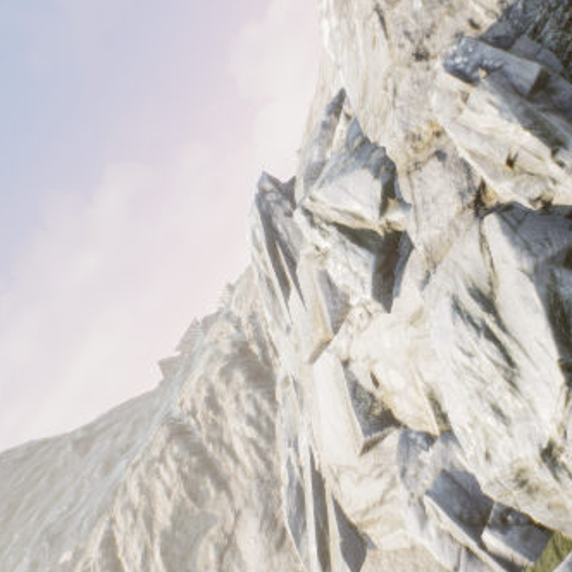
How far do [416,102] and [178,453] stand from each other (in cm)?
3155

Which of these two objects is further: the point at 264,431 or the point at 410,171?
the point at 264,431

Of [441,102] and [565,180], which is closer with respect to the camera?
[565,180]

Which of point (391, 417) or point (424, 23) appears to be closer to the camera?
point (424, 23)

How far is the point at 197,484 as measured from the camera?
1364 inches

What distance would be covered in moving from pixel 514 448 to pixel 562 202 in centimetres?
505

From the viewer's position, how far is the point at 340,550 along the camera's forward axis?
2005 cm

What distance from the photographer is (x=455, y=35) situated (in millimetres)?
13219

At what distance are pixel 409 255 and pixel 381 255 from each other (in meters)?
0.87

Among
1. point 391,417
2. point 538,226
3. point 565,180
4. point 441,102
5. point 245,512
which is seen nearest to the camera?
point 565,180

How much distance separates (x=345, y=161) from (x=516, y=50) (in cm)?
751

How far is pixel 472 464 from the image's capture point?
1198cm

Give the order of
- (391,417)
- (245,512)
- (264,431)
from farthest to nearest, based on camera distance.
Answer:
1. (264,431)
2. (245,512)
3. (391,417)

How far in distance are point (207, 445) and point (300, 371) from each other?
1490 cm

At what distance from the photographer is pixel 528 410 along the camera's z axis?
10390mm

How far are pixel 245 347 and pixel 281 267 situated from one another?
1844 cm

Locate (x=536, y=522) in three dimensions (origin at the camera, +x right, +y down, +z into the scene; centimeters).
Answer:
(581, 547, 1214)

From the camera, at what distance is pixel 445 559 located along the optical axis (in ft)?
45.5

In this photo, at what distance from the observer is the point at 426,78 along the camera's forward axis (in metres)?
14.2

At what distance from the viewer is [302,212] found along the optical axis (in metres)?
19.4

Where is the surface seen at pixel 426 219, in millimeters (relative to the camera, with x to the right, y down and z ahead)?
(3794, -1749, 14467)

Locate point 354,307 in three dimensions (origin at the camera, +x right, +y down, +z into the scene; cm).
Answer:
(243, 77, 1890)

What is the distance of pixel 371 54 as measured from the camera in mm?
16452
